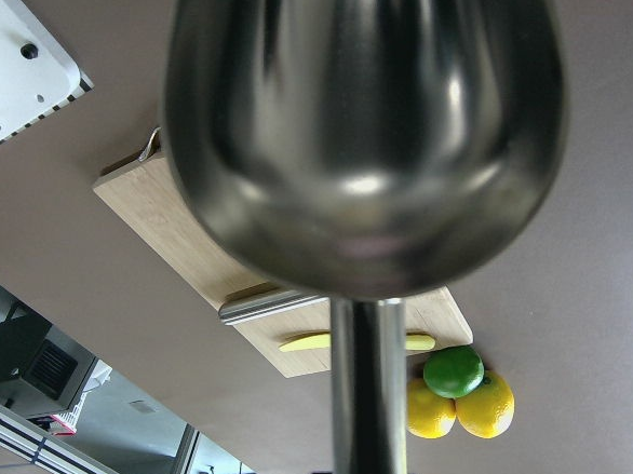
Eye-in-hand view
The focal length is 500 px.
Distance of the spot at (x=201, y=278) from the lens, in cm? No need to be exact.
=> The camera is 51 cm from the spot at (x=201, y=278).
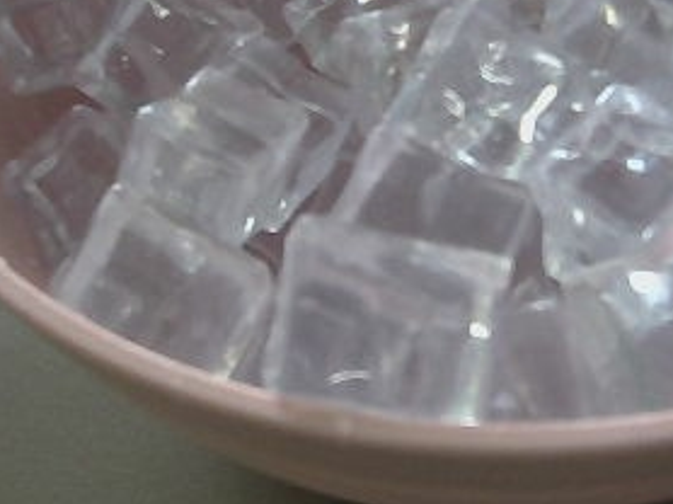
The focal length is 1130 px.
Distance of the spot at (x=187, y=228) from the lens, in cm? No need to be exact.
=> The camera is 16 cm from the spot at (x=187, y=228).
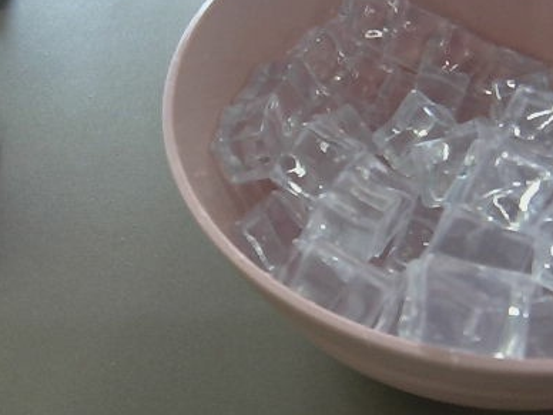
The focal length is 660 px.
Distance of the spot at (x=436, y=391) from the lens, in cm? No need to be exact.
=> The camera is 17 cm from the spot at (x=436, y=391).
